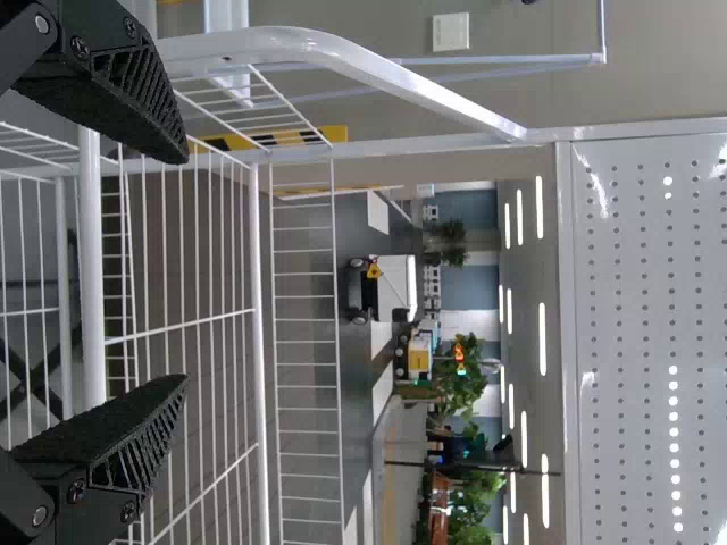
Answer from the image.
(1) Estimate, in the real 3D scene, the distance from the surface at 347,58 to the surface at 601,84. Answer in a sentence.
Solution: The distance is about 140.2 cm.
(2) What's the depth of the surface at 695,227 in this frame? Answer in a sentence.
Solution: I'd say 45.0 cm.
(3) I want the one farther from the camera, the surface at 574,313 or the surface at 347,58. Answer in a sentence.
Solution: It would be the surface at 574,313.
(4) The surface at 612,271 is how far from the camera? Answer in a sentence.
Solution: The depth is 45.9 cm.
